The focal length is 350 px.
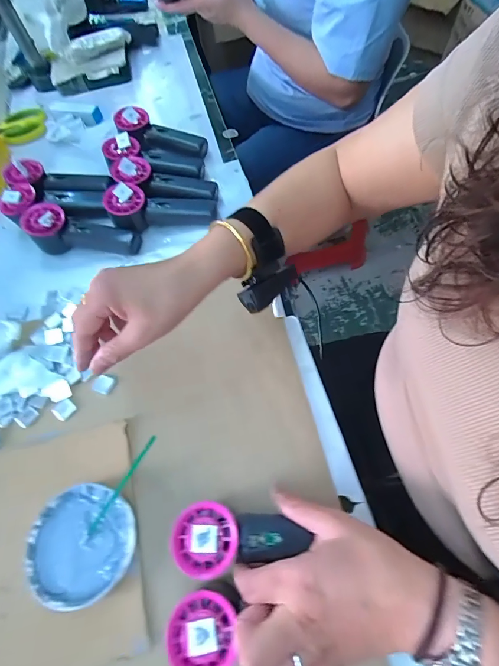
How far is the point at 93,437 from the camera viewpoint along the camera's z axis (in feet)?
1.343

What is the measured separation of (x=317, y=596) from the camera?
26.8cm

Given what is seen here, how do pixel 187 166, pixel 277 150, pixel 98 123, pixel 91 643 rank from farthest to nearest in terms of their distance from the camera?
1. pixel 277 150
2. pixel 98 123
3. pixel 187 166
4. pixel 91 643

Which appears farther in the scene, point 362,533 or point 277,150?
point 277,150

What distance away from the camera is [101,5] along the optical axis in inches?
32.11

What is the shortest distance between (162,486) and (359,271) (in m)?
1.161

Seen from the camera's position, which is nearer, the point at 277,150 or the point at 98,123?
the point at 98,123

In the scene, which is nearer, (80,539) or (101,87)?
(80,539)

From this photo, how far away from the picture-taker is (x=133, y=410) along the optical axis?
0.422 metres

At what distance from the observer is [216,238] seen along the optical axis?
0.329 m

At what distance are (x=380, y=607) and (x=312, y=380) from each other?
21.8 centimetres

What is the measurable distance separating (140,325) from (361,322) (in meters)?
1.053

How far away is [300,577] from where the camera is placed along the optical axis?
0.907 feet

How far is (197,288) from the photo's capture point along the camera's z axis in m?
0.321

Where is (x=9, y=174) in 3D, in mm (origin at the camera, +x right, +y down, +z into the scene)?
(-360, -241, 522)

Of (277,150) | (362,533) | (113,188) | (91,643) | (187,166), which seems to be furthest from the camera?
(277,150)

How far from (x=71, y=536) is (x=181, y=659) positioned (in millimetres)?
153

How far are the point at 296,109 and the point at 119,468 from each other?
0.767 meters

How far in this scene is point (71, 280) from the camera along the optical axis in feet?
1.677

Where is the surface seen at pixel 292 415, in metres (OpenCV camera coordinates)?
(0.051, 0.096, 0.425)

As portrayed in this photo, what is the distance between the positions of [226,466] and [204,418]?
5.9 cm

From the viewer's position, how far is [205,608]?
0.301 m

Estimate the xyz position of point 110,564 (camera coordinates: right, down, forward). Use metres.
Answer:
(-0.133, 0.220, 0.353)
